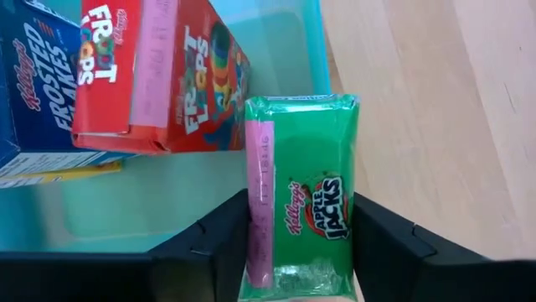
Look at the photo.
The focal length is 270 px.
The red-lidded box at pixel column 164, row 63: how far in front of the fingers, along the direction the hand points, in cm? Reply in plain English.
Answer: Along where the gripper points, the separation between its tips and the red-lidded box is 0.6 cm.
State the lateral offset of the red-lidded box with respect to the gripper tips. [cm] Reply in plain English.
Answer: The side offset from the fingertips to the red-lidded box works out to 4.8 cm left.
Tell me whether the red-lidded box is above or below the gripper axis in the wrist view, and how far. [cm] Reply in plain English.
Answer: In the gripper's frame, the red-lidded box sits relative to its pointing line, up or down, at 5.3 cm up.
